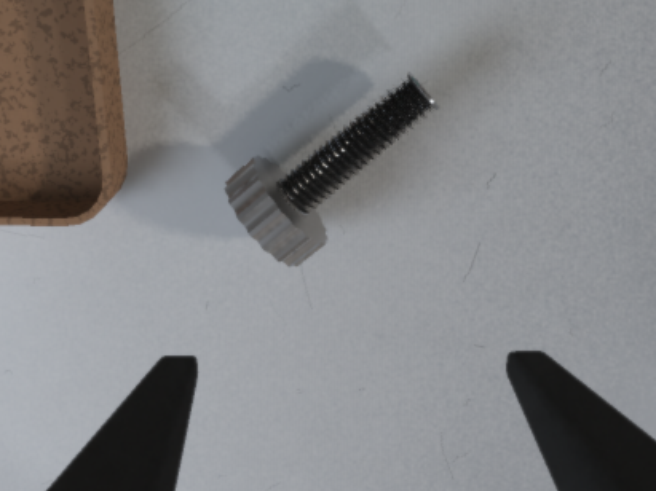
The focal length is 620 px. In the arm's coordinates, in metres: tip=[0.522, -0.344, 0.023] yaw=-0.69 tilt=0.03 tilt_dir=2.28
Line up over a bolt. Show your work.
Bolt: pixel (318, 177)
Spot straight below the gripper: (335, 175)
Gap right in the image ≈ -0.007 m
Gap up in the image ≈ 0.006 m
Image right, in the arm's axes = (cos(yaw), sin(yaw)) = (cos(-0.69), sin(-0.69)) = (0.771, -0.637)
Image up, in the arm's axes = (-sin(yaw), cos(yaw)) = (0.637, 0.771)
Move = gap right × image right + gap up × image up = -0.007 × (0.771, -0.637) + 0.006 × (0.637, 0.771) = (-0.002, 0.009) m
New position = tip + move = (0.522, -0.344) + (-0.002, 0.009) = (0.520, -0.335) m
Length of the move = √((-0.002)² + 0.009²) = 0.009 m
Lined up before moving (within 0.02 m)? 0.009 < 0.02, so yes
